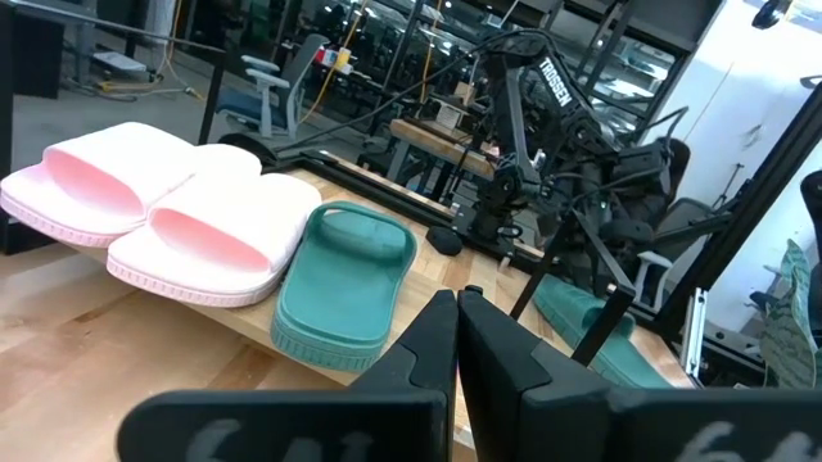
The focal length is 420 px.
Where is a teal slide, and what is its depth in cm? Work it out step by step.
Location: (352, 262)
Edge pixels: (289, 269), (395, 304)
Apparent size = √((395 - 289)² + (304 - 269)²) = 112 px
Physical size ≈ 8.1 cm
Depth = focal length · physical size / apparent size = 420 · 8.1 / 112 = 30.4 cm
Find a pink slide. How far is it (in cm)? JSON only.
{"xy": [207, 256], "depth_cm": 28.9}
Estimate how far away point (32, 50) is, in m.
2.198
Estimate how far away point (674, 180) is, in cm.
60.7
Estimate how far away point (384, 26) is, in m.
3.144
